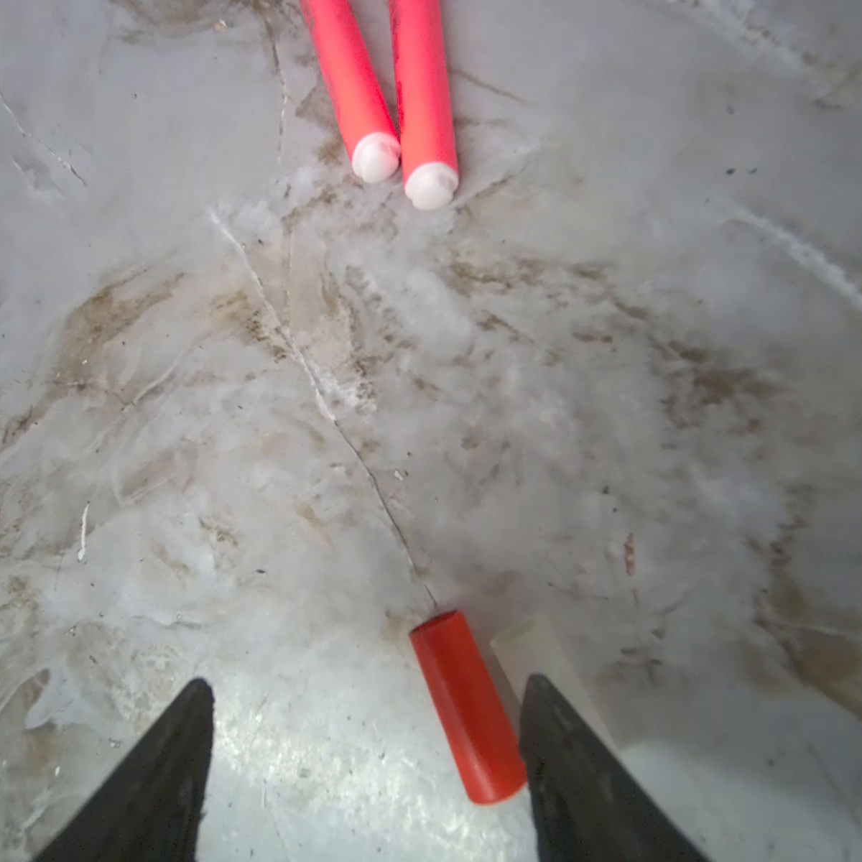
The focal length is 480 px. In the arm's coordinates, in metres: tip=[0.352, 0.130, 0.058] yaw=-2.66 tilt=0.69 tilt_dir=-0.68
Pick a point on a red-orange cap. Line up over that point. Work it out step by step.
Red-orange cap: pixel (467, 705)
Where the gripper would land: (409, 659)
Gap right in the picture ≈ 0.015 m
Gap up in the picture ≈ -0.008 m
Picture right, in the arm's axes = (cos(yaw), sin(yaw)) = (cos(-2.66), sin(-2.66)) = (-0.886, -0.463)
Picture up, in the arm's axes = (-sin(yaw), cos(yaw)) = (0.463, -0.886)
Move = gap right · picture right + gap up · picture up = 0.015 · (-0.886, -0.463) + (-0.008) · (0.463, -0.886) = (-0.017, 0.000) m
Target = tip + move = (0.352, 0.130) + (-0.017, 0.000) = (0.335, 0.130) m
Distance to move = √((-0.017)² + 0.000²) = 0.017 m
Lined up before the move (within 0.02 m)? 0.017 < 0.02, so yes
